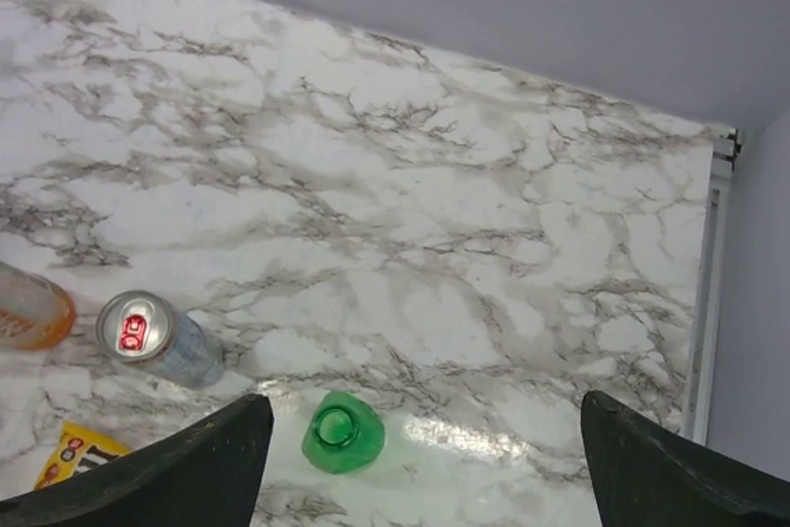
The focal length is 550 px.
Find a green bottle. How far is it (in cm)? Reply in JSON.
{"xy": [345, 433], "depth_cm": 37.3}
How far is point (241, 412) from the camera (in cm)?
12.8
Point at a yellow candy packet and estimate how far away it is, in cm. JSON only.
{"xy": [83, 450], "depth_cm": 45.8}
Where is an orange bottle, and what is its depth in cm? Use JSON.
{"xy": [36, 314], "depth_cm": 43.6}
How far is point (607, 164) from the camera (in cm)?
59.2
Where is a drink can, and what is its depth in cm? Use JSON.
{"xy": [144, 332], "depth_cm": 37.2}
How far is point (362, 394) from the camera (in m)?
0.51
